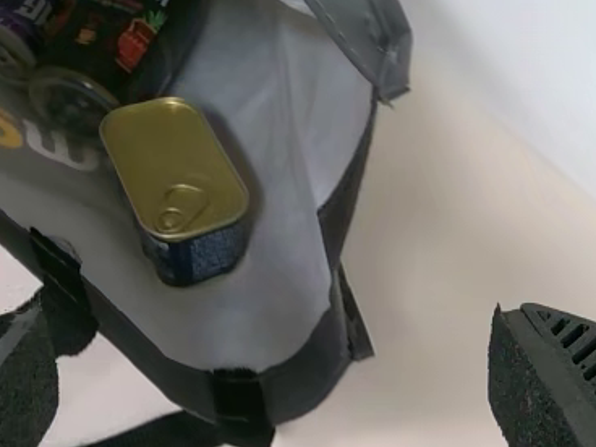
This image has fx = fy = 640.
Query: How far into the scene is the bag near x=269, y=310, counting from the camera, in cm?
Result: About 34.4 centimeters.
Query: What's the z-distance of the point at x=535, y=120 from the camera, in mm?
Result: About 428 millimeters.
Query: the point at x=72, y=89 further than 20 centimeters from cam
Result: Yes.
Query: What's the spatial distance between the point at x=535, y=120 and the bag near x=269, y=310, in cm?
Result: About 22.5 centimeters.
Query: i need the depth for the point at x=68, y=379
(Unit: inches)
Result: About 12.7 inches.
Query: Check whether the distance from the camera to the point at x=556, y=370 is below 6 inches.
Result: Yes.
